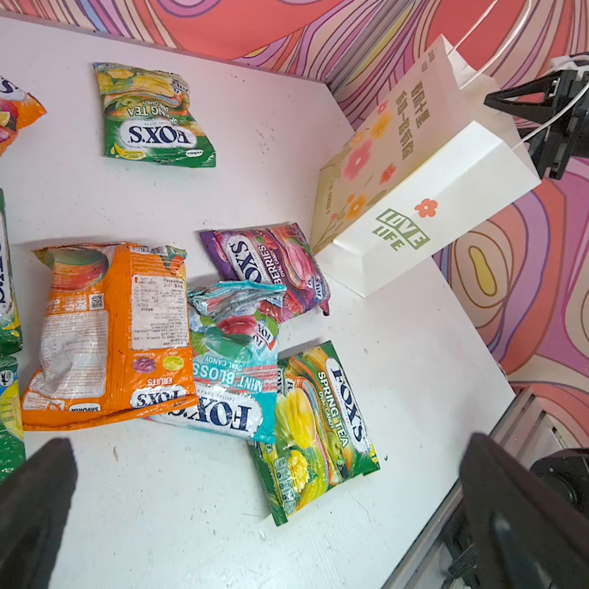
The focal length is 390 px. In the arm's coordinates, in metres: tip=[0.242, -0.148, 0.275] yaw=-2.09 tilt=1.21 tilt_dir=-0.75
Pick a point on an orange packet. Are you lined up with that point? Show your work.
Orange packet: at (116, 349)
Spot straight below the gripper: (51, 540)
Gap right in the picture ≈ 0.005 m
Gap up in the picture ≈ 0.114 m
Picture right, in the arm's axes = (cos(yaw), sin(yaw)) = (cos(-2.09), sin(-2.09)) = (-0.496, -0.868)
Picture up, in the arm's axes = (-sin(yaw), cos(yaw)) = (0.868, -0.496)
Move = gap right · picture right + gap up · picture up = 0.005 · (-0.496, -0.868) + 0.114 · (0.868, -0.496) = (0.096, -0.061) m
Target = tip + move = (0.242, -0.148) + (0.096, -0.061) = (0.338, -0.209) m
Length of the move = √(0.096² + (-0.061)²) = 0.114 m
Lined up (within 0.02 m)? 0.114 ≥ 0.02, so no
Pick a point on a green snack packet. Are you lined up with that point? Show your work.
Green snack packet: at (322, 451)
Spot straight below the gripper: (51, 540)
Gap right in the picture ≈ 0.223 m
Gap up in the picture ≈ 0.071 m
Picture right, in the arm's axes = (cos(yaw), sin(yaw)) = (cos(-2.09), sin(-2.09)) = (-0.496, -0.868)
Picture up, in the arm's axes = (-sin(yaw), cos(yaw)) = (0.868, -0.496)
Move = gap right · picture right + gap up · picture up = 0.223 · (-0.496, -0.868) + 0.071 · (0.868, -0.496) = (-0.049, -0.229) m
Target = tip + move = (0.242, -0.148) + (-0.049, -0.229) = (0.193, -0.377) m
Length of the move = √((-0.049)² + (-0.229)²) = 0.234 m
Lined up (within 0.02 m)? 0.234 ≥ 0.02, so no
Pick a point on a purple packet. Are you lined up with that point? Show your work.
Purple packet: at (264, 255)
Spot straight below the gripper: (51, 540)
Gap right in the picture ≈ 0.150 m
Gap up in the picture ≈ 0.263 m
Picture right, in the arm's axes = (cos(yaw), sin(yaw)) = (cos(-2.09), sin(-2.09)) = (-0.496, -0.868)
Picture up, in the arm's axes = (-sin(yaw), cos(yaw)) = (0.868, -0.496)
Move = gap right · picture right + gap up · picture up = 0.150 · (-0.496, -0.868) + 0.263 · (0.868, -0.496) = (0.154, -0.261) m
Target = tip + move = (0.242, -0.148) + (0.154, -0.261) = (0.396, -0.409) m
Length of the move = √(0.154² + (-0.261)²) = 0.303 m
Lined up (within 0.02 m)? 0.303 ≥ 0.02, so no
